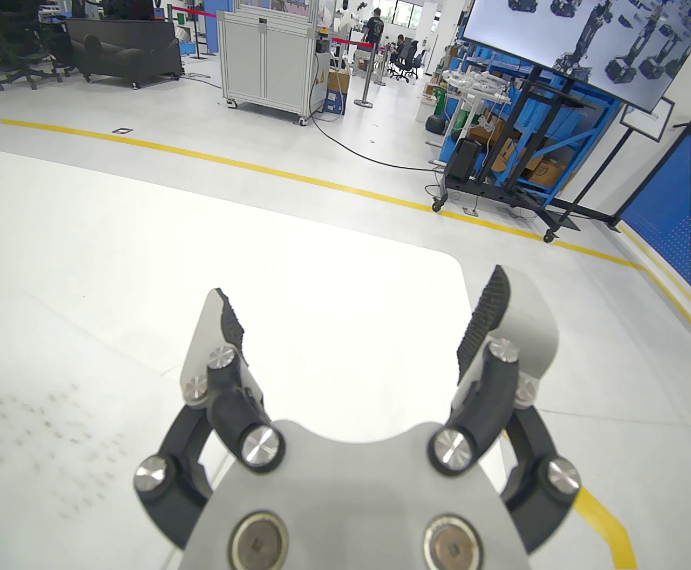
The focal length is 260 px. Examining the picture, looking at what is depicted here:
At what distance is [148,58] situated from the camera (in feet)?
9.591

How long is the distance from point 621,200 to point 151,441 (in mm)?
3765

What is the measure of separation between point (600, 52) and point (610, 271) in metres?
1.534

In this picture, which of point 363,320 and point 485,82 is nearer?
point 363,320

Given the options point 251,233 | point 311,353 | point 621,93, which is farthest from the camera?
point 621,93

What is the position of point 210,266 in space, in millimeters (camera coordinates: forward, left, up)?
(337, 184, 5)

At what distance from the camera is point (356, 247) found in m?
0.423

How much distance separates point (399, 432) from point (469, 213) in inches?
86.41

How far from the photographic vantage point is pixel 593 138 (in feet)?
6.913

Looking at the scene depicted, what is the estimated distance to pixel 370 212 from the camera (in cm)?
187.1

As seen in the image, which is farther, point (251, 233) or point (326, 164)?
point (326, 164)

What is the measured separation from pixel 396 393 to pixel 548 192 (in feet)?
10.128

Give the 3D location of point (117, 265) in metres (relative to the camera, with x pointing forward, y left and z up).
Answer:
(0.308, 0.293, 0.005)

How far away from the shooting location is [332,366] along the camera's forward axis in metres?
0.278

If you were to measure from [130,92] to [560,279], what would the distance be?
4.792 metres

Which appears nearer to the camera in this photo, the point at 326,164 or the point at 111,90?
the point at 326,164

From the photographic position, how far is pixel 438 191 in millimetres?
2315

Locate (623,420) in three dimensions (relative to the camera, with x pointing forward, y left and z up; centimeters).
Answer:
(107.7, -126.4, -69.6)

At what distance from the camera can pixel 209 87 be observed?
342.1 centimetres

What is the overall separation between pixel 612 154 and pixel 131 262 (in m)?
3.170

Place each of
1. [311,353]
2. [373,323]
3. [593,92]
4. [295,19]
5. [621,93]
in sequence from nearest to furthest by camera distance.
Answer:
[311,353] < [373,323] < [621,93] < [593,92] < [295,19]

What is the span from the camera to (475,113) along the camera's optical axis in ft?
8.354

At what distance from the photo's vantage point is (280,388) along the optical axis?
0.826ft
